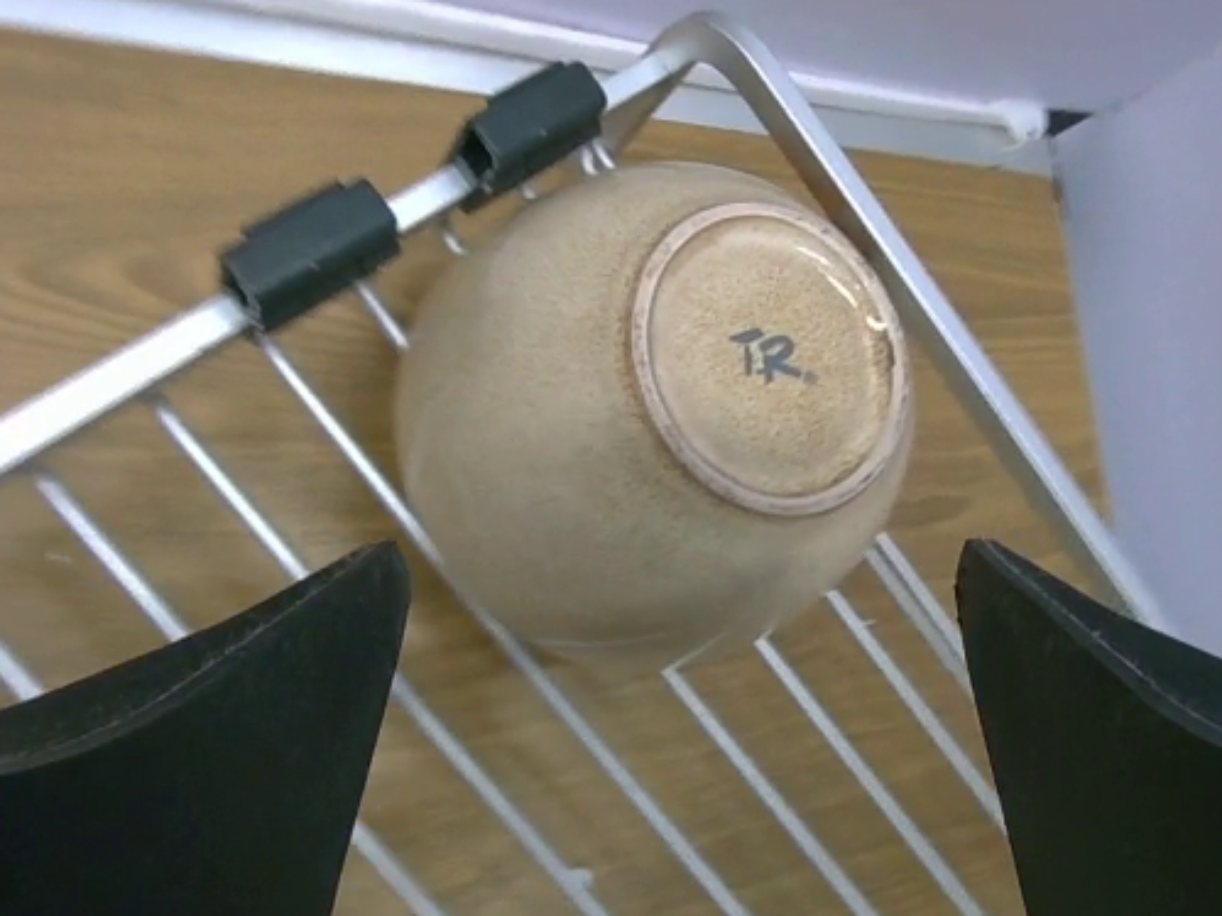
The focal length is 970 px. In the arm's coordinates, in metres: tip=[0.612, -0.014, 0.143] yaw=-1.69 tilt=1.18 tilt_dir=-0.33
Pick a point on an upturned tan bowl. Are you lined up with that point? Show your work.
Upturned tan bowl: at (650, 412)
Spot straight below the gripper: (601, 587)
Error right in the image ≈ -0.001 m
Error up in the image ≈ 0.027 m
Image right, in the arm's axes = (cos(yaw), sin(yaw)) = (cos(-1.69), sin(-1.69)) = (-0.119, -0.993)
Image up, in the arm's axes = (-sin(yaw), cos(yaw)) = (0.993, -0.119)
Move = error right × image right + error up × image up = -0.001 × (-0.119, -0.993) + 0.027 × (0.993, -0.119) = (0.027, -0.002) m
Goal = tip + move = (0.612, -0.014) + (0.027, -0.002) = (0.639, -0.016) m
Distance to move = √(0.027² + (-0.002)²) = 0.027 m
Lined up (within 0.02 m)? 0.027 ≥ 0.02, so no
